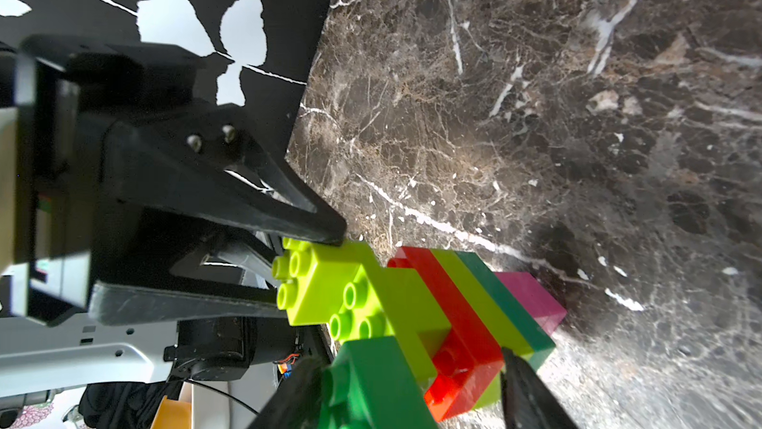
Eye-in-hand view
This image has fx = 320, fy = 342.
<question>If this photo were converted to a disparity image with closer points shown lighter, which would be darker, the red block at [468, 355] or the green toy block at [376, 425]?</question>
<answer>The red block</answer>
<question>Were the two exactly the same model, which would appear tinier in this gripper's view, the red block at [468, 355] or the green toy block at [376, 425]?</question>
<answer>The red block</answer>
